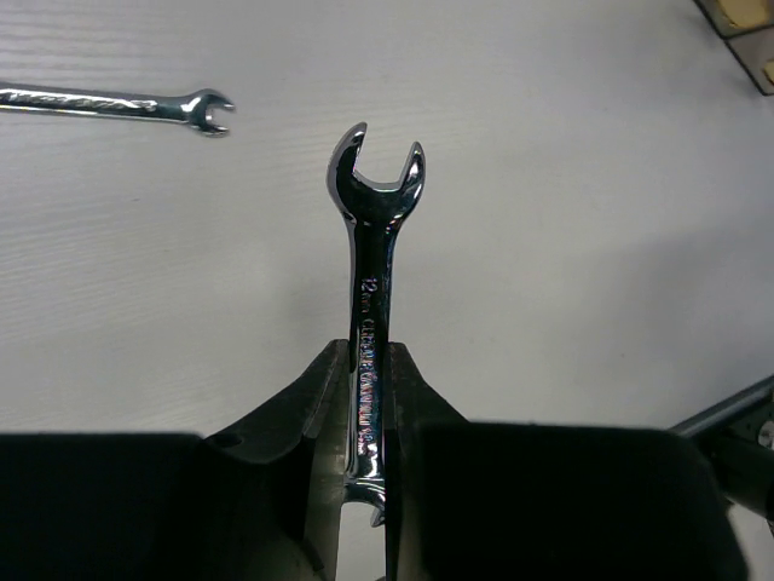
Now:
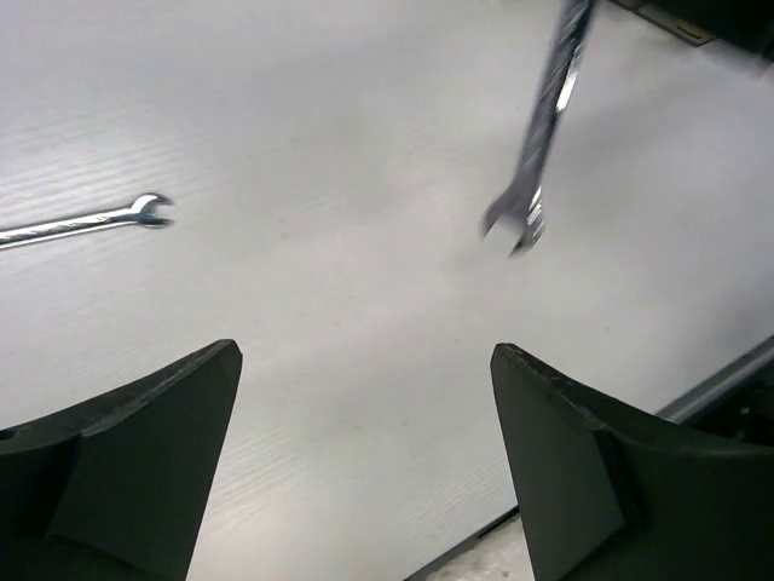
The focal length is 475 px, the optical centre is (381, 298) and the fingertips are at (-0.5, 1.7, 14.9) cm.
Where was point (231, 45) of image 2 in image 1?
out of view
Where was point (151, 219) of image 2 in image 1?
[204, 124]
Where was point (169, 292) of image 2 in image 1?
[207, 219]
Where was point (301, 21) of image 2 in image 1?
out of view
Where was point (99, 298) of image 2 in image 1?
[119, 207]
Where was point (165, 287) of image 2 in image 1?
[202, 212]
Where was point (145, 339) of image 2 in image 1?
[166, 270]
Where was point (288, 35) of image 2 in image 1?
out of view
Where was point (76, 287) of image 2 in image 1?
[92, 186]
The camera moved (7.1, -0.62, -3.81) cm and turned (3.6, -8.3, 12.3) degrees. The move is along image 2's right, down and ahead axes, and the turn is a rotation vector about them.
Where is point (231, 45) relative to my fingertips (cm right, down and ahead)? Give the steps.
In image 1: out of view, so can't triangulate
Estimated depth ≈ 29.2 cm
Right of the camera ≈ -9.4 cm
Down from the camera ≈ -15.7 cm
Offset = (right, down, depth) - fingertips = (-9.4, -15.7, 29.2) - (-0.5, 1.7, 14.9) = (-8.9, -17.4, 14.3) cm
Is that point where the fingertips would close? no
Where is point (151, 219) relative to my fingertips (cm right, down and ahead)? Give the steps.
In image 1: (204, 124)
Lens distortion: small
With the camera's turn undone = (204, 124) rotated by (-3.6, 8.3, -12.3) degrees = (253, 196)
Disparity in x = 253 - 151 = 102 px
Pixels from centre = 253 - 381 = -128 px
Depth = (focal length · move right - pixels from centre · move ahead) / disparity = (475 · 7.1 - (-128) · (-3.81)) / 102 = (3372.5 - 487.68) / 102 = 2884.82 / 102 = 28.3 cm
Right of the camera = (x - centre x) · depth / focal length = (151 - 381) · 28.3 / 475 = -13.7 cm
Down from the camera = (y - centre y) · depth / focal length = (219 - 298) · 28.3 / 475 = -4.7 cm
Offset = (right, down, depth) - fingertips = (-13.7, -4.7, 28.3) - (-0.5, 1.7, 14.9) = (-13.2, -6.4, 13.4) cm
Is that point where the fingertips would close? no
